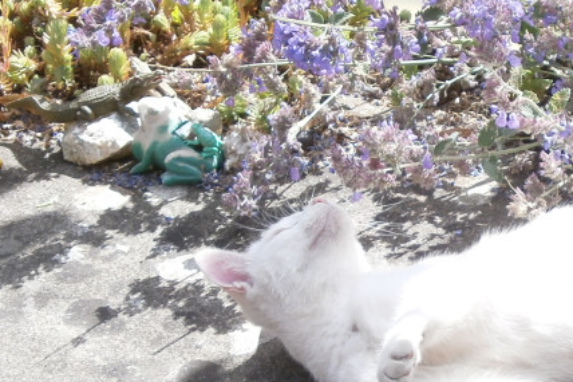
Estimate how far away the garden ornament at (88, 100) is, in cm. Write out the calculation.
Endpoints: (12, 107), (162, 78)
Physical span ≈ 15.6 cm
Span in pixels = √((162 − 12)² + (107 − 78)²) = 153 px
Focal length ≈ 1780 px
Distance = focal length × physical span ÷ span in pixels = 1780 × 15.6 ÷ 153 = 181.5 cm
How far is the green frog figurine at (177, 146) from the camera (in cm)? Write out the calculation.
Endpoints: (131, 143), (223, 143)
Physical span ≈ 8.9 cm
Span in pixels = 223 − 131 = 92 px
Distance = focal length × physical span ÷ span in pixels = 1780 × 8.9 ÷ 92 = 172.2 cm
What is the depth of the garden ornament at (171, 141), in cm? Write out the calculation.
Endpoints: (132, 143), (223, 143)
Physical span ≈ 8.8 cm
Span in pixels = 223 − 132 = 91 px
Distance = focal length × physical span ÷ span in pixels = 1780 × 8.8 ÷ 91 = 172.1 cm
